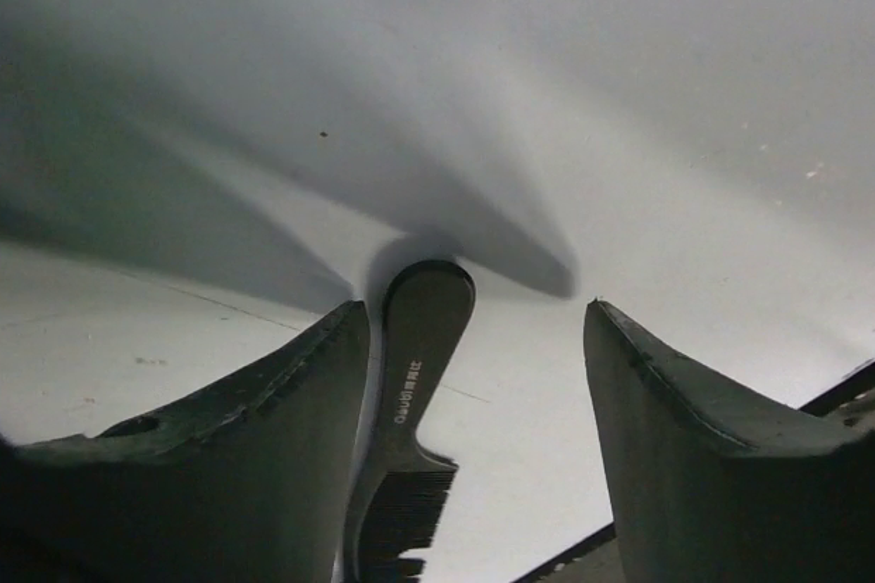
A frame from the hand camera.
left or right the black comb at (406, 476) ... left
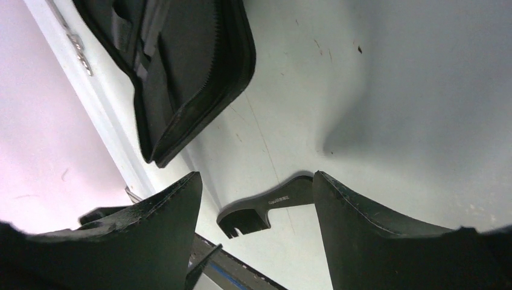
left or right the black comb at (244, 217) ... left
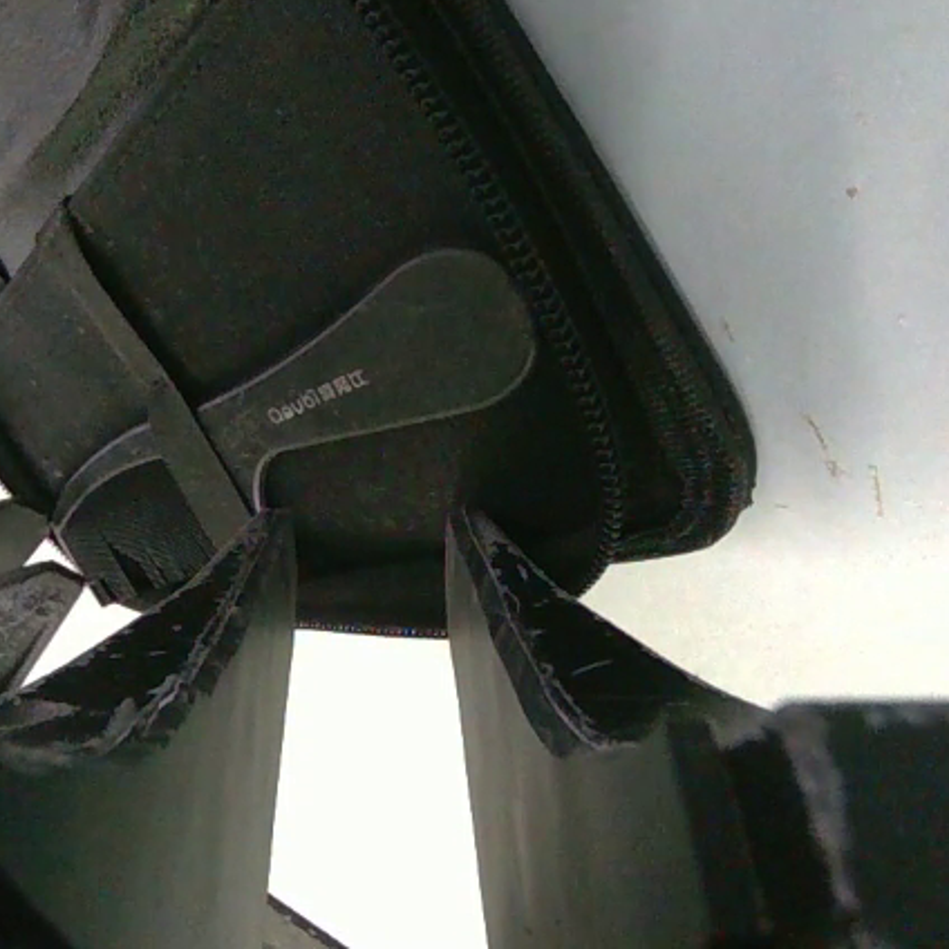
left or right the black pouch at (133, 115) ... left
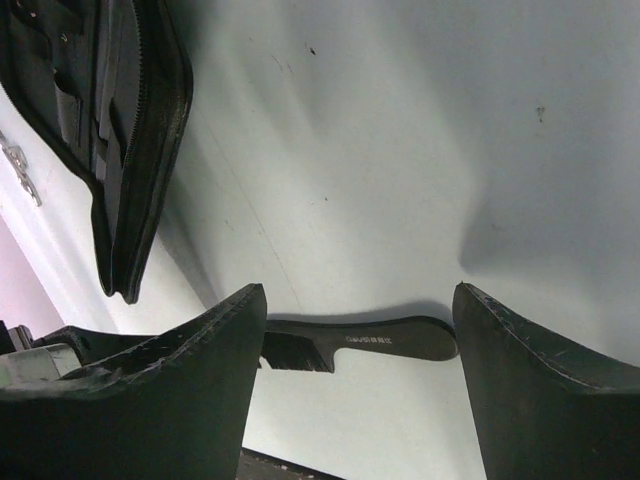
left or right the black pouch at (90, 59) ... left
